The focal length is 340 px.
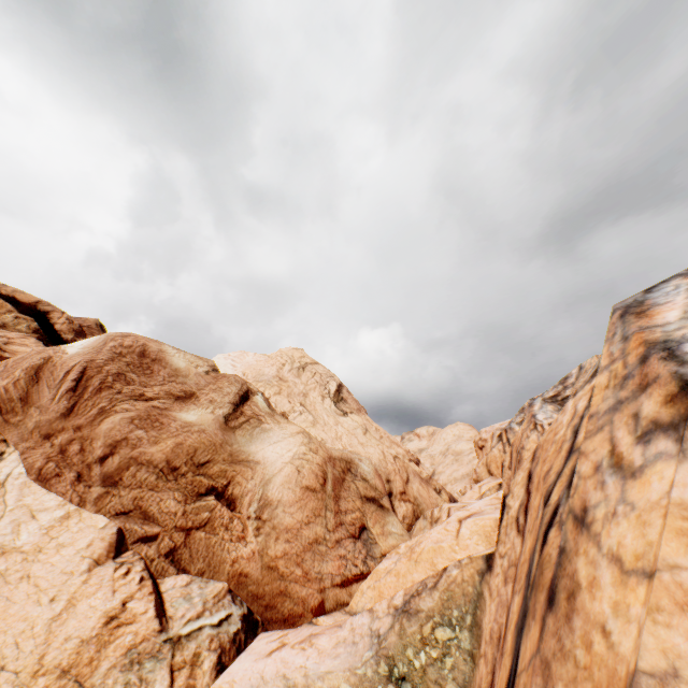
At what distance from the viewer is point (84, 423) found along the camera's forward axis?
13.6 metres

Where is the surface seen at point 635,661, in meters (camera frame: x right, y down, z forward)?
(1.68, 1.82, 1.98)

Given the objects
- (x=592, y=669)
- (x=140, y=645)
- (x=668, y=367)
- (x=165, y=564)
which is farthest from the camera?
(x=165, y=564)

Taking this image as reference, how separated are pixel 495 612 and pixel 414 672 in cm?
282

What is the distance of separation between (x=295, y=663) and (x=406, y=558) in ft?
18.1

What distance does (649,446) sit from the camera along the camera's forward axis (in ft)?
8.94

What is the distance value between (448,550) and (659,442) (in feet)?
37.8

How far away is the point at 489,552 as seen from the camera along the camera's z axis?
7988 millimetres

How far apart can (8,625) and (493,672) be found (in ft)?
37.3

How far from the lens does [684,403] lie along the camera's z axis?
2.56 metres

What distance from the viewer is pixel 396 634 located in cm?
829

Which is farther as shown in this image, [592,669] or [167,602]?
[167,602]

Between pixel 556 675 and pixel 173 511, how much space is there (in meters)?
13.0

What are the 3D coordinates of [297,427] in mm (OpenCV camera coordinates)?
(-2228, 3970, 16391)

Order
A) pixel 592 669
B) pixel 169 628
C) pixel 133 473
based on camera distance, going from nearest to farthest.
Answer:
pixel 592 669
pixel 169 628
pixel 133 473

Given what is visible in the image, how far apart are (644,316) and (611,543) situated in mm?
2586

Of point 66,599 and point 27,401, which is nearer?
point 66,599

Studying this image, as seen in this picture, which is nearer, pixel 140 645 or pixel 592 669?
pixel 592 669

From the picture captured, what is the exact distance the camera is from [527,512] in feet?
21.9

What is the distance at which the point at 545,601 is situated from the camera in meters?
3.23

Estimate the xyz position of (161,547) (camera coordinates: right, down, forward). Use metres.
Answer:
(-6.37, 7.12, 12.03)

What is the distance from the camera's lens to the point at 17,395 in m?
14.1

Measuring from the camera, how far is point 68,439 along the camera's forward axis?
519 inches
